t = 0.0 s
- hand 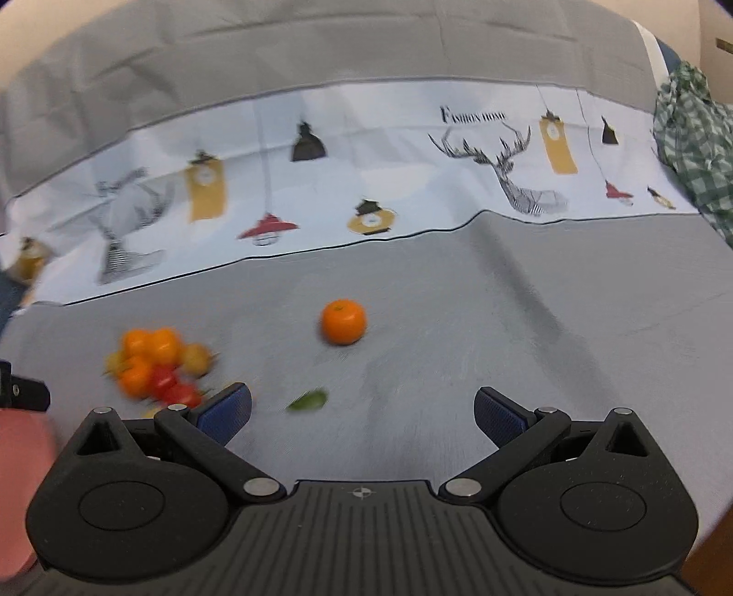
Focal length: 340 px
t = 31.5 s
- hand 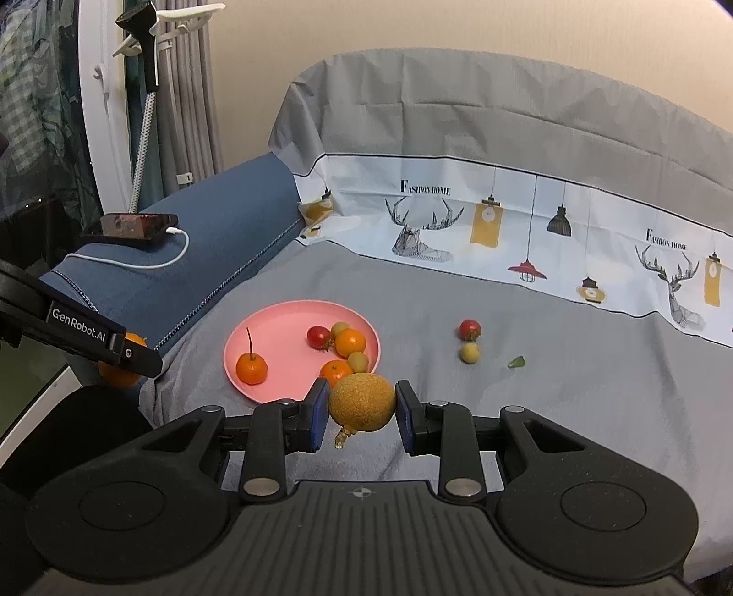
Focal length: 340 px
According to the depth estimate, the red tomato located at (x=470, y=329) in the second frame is 46 cm from the camera.
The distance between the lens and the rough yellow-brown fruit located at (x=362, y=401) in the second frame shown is 13 cm.
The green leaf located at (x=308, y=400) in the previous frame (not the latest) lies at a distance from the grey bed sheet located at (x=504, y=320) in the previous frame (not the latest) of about 18 cm.
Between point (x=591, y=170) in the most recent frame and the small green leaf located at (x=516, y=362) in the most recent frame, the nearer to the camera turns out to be the small green leaf located at (x=516, y=362) in the most recent frame.
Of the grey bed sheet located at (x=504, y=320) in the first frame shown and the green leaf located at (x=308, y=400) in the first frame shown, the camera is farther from the grey bed sheet.
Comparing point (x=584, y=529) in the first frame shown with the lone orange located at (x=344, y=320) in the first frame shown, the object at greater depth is the lone orange located at (x=344, y=320) in the first frame shown.
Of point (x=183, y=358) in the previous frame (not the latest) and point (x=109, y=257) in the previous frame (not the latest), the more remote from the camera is point (x=109, y=257) in the previous frame (not the latest).
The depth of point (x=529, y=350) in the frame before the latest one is 26 cm.
